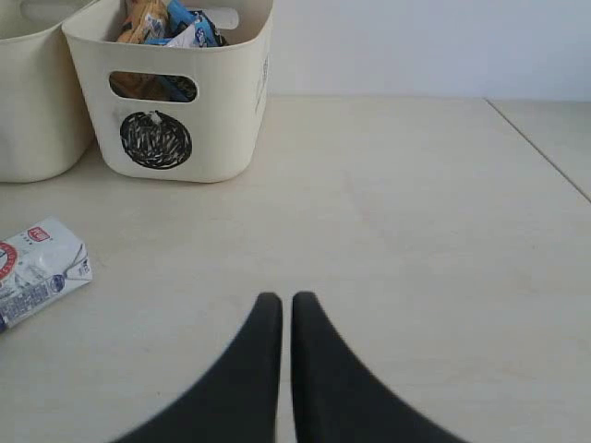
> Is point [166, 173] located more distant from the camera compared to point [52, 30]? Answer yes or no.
Yes
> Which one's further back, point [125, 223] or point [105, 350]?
point [125, 223]
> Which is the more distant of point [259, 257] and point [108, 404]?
point [259, 257]
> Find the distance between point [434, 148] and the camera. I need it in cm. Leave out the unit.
56.7
